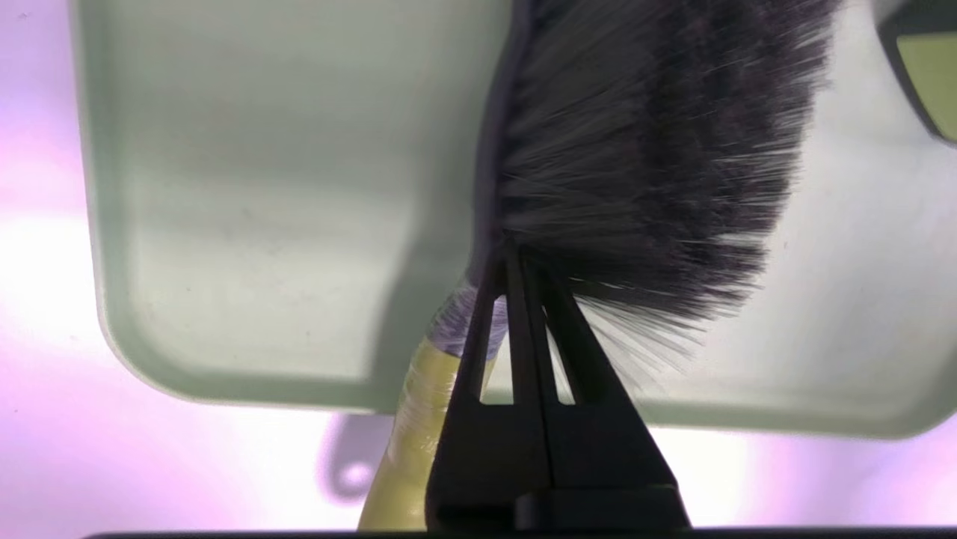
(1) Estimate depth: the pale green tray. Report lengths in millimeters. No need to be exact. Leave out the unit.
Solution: 164
